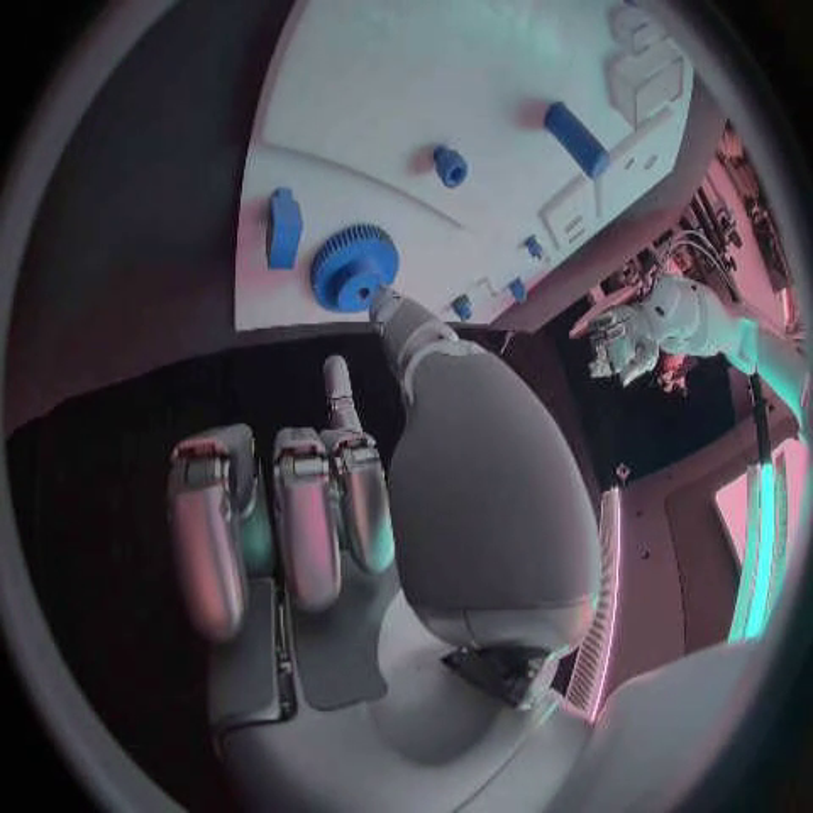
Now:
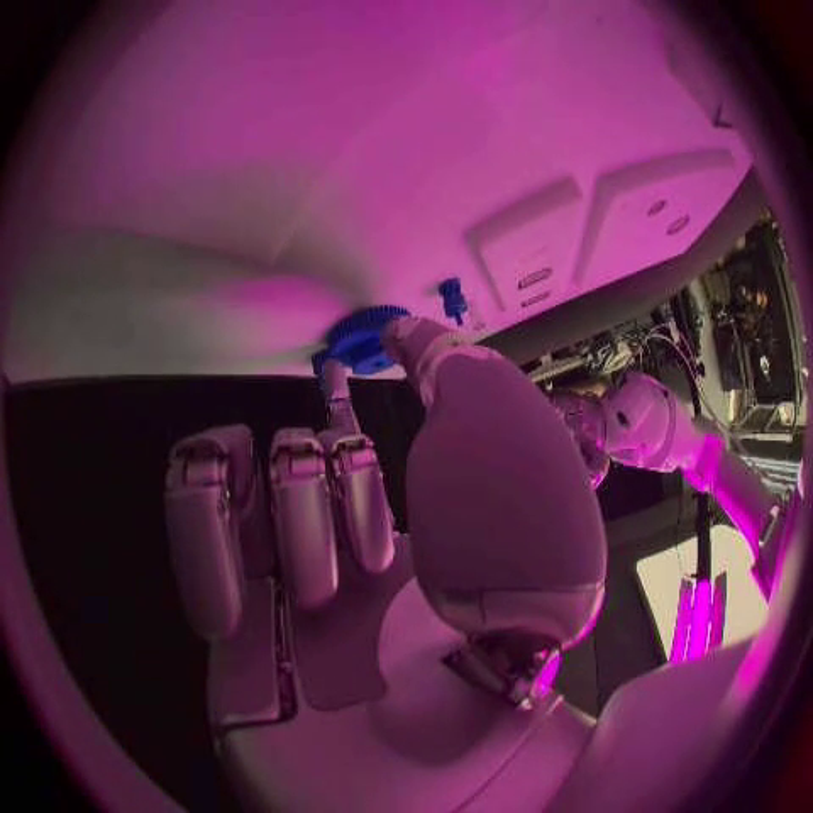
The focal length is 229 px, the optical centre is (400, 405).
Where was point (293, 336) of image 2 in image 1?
[452, 283]
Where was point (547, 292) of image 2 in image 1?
[583, 229]
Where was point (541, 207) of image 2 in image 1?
[570, 190]
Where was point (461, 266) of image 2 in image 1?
[536, 227]
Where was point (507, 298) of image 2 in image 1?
[560, 240]
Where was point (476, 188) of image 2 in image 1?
[543, 193]
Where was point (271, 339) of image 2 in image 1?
[440, 286]
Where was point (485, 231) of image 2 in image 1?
[547, 208]
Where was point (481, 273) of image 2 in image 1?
[546, 228]
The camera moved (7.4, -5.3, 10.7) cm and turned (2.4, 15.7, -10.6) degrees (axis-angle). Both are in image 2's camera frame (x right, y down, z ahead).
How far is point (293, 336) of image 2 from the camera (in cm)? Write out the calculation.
Same point in image 1: (452, 283)
Lens distortion: too large to triangulate
Depth by eye ≈ 13.0 cm
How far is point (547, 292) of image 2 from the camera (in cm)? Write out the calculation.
Same point in image 1: (583, 229)
Lens distortion: too large to triangulate
Depth by eye ≈ 14.8 cm
